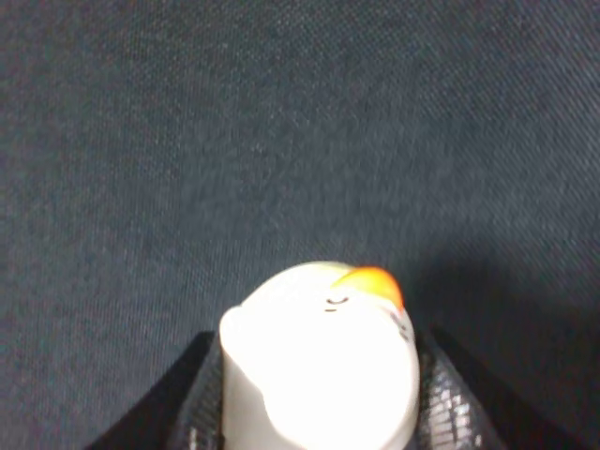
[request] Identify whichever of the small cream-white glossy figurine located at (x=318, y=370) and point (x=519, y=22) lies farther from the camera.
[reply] Measured from the camera, the farther of the small cream-white glossy figurine located at (x=318, y=370) and point (x=519, y=22) is point (x=519, y=22).
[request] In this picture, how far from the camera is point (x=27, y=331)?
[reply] From the viewpoint of this photo, point (x=27, y=331) is 222 millimetres away.
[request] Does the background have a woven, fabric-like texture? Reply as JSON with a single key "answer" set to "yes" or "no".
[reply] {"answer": "yes"}
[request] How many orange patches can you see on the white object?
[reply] Just one.
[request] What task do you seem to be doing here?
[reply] You seem to be grasping a small glossy white object with an orange patch over a dark fabric surface.
